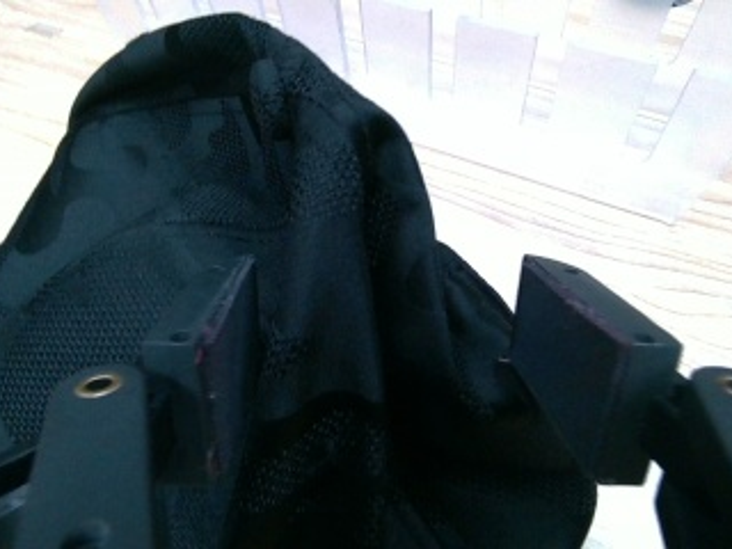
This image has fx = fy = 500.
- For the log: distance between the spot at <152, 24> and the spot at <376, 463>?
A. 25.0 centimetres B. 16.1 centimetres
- A.
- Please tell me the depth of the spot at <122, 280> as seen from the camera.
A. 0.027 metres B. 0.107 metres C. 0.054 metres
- B.
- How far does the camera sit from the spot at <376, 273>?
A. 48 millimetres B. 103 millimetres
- B.
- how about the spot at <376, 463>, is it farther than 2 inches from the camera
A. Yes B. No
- A.
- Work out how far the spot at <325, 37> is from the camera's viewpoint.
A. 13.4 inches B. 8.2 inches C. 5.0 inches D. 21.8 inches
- B.
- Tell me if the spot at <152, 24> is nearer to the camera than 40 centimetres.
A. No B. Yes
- B.
